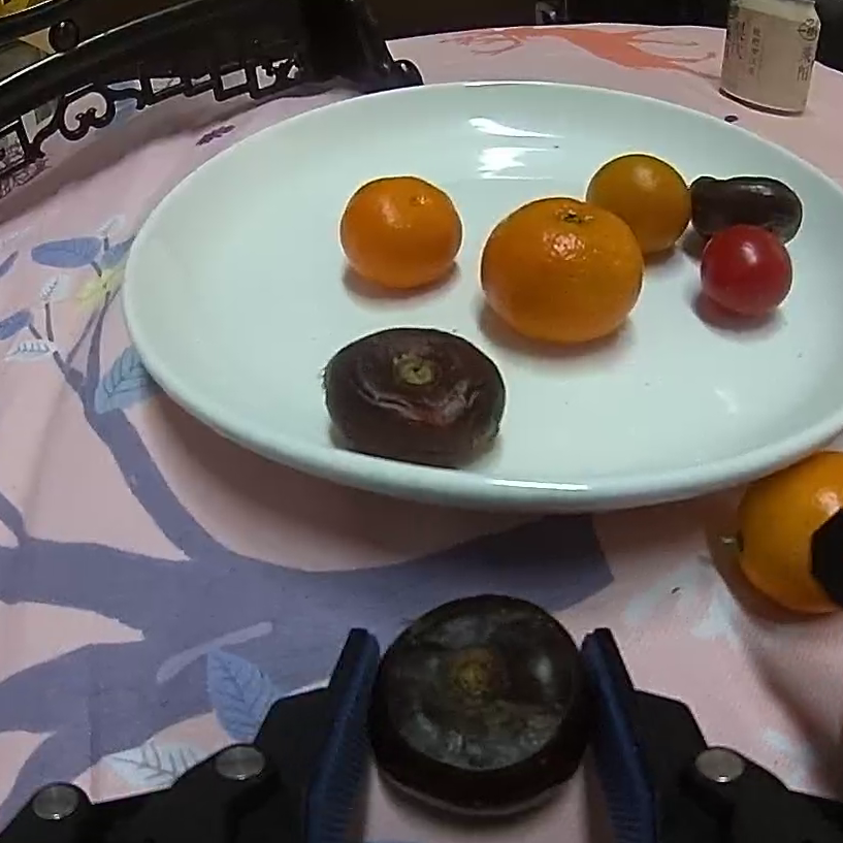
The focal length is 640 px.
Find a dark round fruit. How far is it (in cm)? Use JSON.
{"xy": [479, 706], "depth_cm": 10.4}
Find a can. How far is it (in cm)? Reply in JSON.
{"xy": [770, 46], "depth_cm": 31.4}
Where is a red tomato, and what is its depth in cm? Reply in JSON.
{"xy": [747, 270], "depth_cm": 17.0}
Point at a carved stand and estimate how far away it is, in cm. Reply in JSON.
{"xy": [85, 105], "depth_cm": 28.0}
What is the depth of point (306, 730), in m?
0.09
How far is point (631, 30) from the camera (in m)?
0.49
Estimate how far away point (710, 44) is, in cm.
46.9
